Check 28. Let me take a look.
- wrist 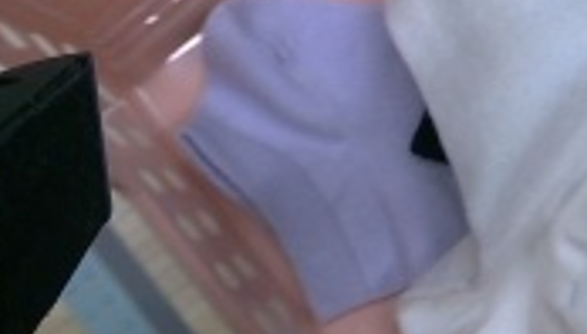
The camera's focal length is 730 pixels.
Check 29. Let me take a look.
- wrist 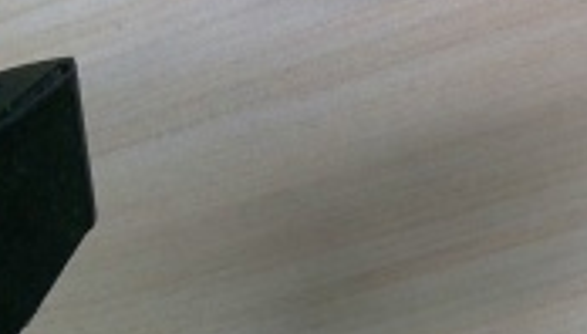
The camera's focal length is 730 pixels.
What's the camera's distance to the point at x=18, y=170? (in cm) 8.1cm
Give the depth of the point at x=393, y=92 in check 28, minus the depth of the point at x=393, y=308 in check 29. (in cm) 7.5cm
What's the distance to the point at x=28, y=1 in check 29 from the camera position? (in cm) 15.3cm
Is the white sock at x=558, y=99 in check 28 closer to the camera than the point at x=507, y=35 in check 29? No
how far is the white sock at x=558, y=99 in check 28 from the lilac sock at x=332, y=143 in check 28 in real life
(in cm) 7.0cm
